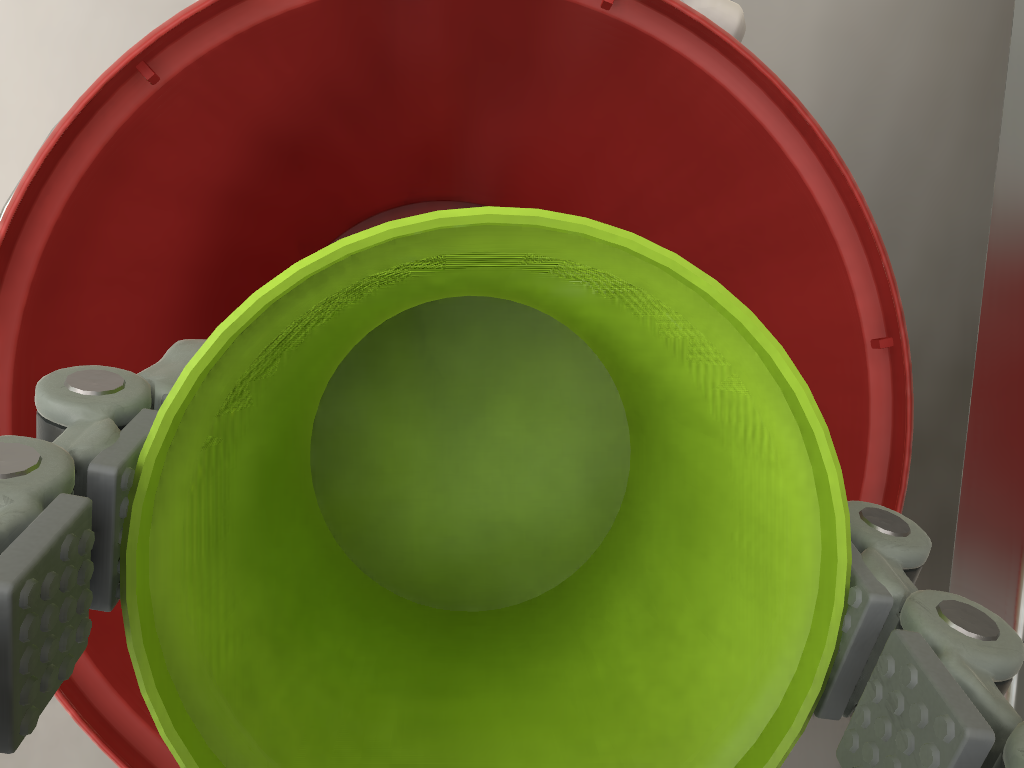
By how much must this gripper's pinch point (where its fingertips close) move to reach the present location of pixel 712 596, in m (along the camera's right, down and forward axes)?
(0.038, 0.022, 0.000)

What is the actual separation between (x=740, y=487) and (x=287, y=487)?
91 mm

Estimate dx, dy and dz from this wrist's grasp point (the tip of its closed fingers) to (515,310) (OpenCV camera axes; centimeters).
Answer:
(0.4, -3.2, 4.9)

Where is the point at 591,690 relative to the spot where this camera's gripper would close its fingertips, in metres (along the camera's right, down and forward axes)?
(0.018, 0.043, 0.011)

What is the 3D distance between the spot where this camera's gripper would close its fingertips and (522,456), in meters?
0.053

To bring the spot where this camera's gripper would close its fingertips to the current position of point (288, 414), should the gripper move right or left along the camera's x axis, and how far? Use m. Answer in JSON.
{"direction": "left", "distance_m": 0.040}

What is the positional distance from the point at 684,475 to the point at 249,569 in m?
0.083

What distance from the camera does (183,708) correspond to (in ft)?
0.386

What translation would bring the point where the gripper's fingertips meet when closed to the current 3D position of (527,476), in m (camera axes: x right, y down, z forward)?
(0.007, 0.007, 0.053)

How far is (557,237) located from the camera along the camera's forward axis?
4.58 inches

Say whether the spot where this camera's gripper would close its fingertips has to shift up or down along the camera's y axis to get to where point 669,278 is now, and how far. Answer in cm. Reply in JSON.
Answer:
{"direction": "up", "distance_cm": 2.9}

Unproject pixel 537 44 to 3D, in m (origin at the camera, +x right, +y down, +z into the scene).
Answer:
(0.009, -0.114, 0.286)

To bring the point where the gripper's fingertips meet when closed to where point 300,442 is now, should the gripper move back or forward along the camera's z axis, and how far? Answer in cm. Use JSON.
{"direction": "forward", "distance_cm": 3.7}

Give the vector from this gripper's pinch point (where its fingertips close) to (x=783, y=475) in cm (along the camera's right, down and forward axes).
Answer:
(4.3, -0.1, -2.4)

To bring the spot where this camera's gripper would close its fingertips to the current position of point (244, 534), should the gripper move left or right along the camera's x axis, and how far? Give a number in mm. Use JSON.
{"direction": "left", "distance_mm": 43}

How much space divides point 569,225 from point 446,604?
0.397 ft

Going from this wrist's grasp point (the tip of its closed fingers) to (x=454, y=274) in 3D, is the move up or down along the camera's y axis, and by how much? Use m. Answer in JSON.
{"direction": "up", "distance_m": 0.034}

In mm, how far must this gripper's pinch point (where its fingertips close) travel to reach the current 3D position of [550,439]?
54

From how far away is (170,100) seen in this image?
0.255m

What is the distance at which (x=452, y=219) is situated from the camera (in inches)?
4.27
